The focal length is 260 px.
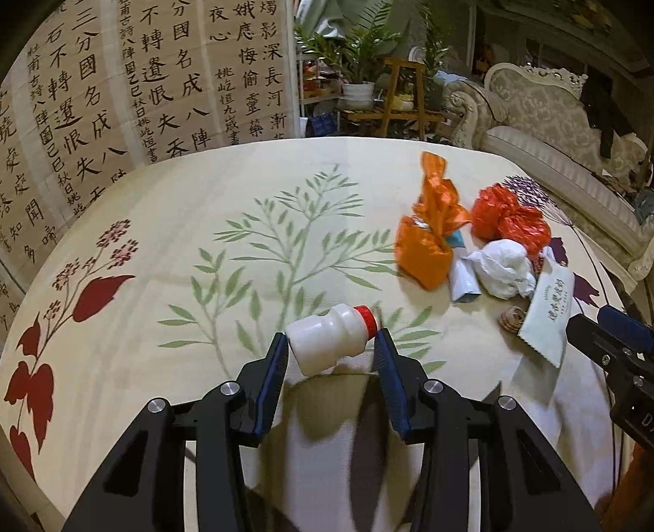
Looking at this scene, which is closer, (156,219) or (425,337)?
(425,337)

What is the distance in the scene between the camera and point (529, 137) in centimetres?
108.6

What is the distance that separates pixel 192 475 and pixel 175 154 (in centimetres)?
88.7

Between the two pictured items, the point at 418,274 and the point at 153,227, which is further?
the point at 153,227

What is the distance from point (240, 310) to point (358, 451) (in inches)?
4.36

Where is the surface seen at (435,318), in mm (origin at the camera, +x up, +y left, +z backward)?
(-33, -70, -151)

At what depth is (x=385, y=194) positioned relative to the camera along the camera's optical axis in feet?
0.83

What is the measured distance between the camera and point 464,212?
17.5cm

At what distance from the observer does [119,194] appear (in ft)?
1.04

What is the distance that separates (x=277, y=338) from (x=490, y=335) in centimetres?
13.3

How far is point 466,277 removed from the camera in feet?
0.52

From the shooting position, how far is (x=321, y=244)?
7.93 inches

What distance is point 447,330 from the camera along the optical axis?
144 mm

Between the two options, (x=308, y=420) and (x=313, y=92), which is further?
(x=313, y=92)

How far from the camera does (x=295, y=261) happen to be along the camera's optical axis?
0.19 metres

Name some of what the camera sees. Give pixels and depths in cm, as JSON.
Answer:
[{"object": "small white bottle", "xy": [331, 339], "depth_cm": 10.5}]

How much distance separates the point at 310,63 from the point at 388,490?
1.80 m

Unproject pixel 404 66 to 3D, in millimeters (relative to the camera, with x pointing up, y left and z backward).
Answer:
(906, -344, -856)
